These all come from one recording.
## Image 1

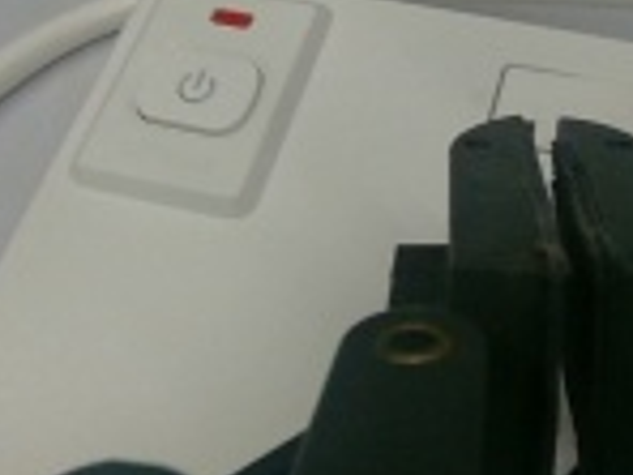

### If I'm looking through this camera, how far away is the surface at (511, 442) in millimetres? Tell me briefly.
The depth is 78 millimeters.

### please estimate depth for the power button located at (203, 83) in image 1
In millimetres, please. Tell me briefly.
It's 141 millimeters away.

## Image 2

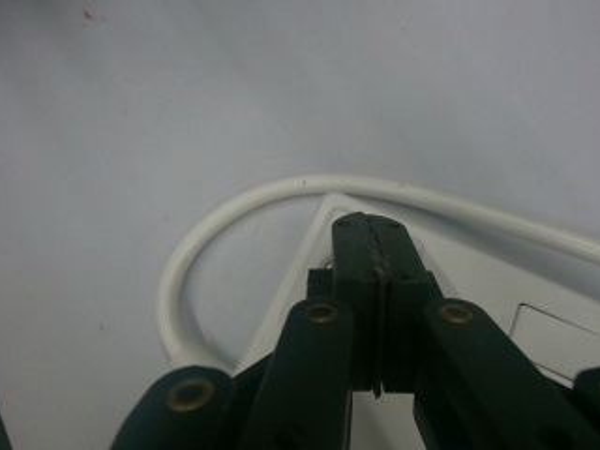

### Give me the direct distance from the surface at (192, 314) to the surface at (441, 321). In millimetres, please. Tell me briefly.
~94 millimeters

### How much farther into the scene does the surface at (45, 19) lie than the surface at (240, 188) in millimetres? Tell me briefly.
Around 31 millimeters deeper.

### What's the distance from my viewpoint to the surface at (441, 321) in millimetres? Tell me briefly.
Somewhere near 66 millimeters.

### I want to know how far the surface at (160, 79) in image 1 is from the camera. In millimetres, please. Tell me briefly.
143 millimeters from the camera.

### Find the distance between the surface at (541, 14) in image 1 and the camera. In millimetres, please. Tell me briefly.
Around 169 millimeters.

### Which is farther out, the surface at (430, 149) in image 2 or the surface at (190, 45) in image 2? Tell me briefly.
The more distant is the surface at (190, 45) in image 2.

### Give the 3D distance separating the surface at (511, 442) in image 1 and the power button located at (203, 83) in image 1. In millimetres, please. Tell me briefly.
They're about 82 millimeters apart.

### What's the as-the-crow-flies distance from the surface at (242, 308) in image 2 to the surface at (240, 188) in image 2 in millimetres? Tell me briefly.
Best guess: 43 millimeters.

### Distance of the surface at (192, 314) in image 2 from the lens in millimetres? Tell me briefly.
It's 138 millimeters away.

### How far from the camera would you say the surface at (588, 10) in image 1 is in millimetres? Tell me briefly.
Around 167 millimeters.

